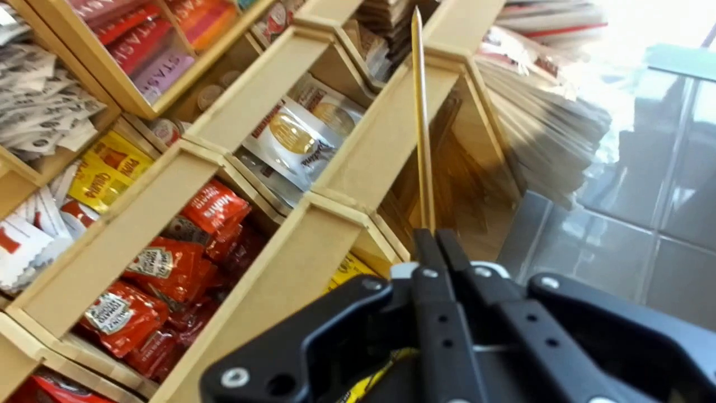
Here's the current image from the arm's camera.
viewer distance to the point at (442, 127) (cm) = 36.1
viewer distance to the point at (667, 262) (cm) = 41.6
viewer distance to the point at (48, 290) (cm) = 26.6
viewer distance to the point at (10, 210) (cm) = 31.8
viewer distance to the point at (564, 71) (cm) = 36.8
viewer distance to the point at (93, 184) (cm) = 36.3
